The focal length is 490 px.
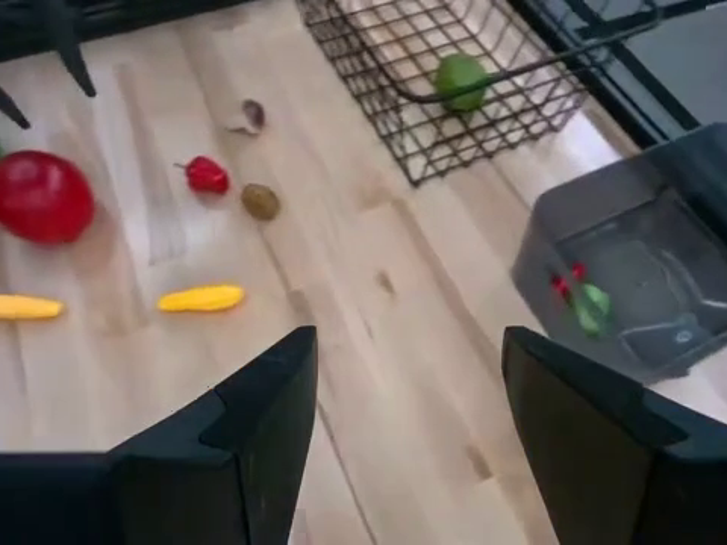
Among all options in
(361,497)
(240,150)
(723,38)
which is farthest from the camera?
(723,38)

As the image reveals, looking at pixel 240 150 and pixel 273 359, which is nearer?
pixel 273 359

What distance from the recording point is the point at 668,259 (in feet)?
1.294

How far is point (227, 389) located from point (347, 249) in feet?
1.052

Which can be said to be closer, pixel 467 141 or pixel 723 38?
pixel 467 141

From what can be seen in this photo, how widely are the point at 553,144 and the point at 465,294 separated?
0.181 m

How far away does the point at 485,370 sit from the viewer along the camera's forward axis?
35.0 cm

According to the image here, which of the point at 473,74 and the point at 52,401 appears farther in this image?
the point at 473,74

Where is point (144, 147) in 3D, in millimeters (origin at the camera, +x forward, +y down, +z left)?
(438, -110, 193)

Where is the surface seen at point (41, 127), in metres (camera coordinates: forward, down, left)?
(0.447, -0.130, 0.289)

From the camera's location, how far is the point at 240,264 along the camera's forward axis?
1.266ft

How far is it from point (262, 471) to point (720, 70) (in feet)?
7.406

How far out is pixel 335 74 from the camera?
1.591 feet

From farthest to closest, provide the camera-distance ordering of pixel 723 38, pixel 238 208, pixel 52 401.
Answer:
pixel 723 38 > pixel 238 208 > pixel 52 401

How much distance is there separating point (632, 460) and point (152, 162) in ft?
1.455

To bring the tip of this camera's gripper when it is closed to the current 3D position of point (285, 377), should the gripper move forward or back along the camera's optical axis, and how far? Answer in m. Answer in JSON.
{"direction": "back", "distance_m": 0.029}

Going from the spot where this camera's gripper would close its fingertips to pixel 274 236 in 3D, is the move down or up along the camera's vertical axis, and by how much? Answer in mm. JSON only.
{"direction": "up", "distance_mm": 46}

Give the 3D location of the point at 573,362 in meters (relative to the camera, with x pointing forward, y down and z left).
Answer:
(0.084, 0.016, -0.036)

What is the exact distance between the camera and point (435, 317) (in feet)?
1.209

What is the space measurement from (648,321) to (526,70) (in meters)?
0.209

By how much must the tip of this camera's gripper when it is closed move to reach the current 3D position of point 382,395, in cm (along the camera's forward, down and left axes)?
(23.2, 6.7, 0.0)

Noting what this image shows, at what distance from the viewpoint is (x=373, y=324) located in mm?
365

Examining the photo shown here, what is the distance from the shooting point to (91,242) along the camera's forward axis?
39.3 cm

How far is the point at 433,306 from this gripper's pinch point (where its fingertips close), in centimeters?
26.7

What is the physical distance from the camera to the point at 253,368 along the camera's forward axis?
0.276 ft

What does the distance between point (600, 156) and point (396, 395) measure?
11.47 inches

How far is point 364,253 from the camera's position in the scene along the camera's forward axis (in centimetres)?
39.2
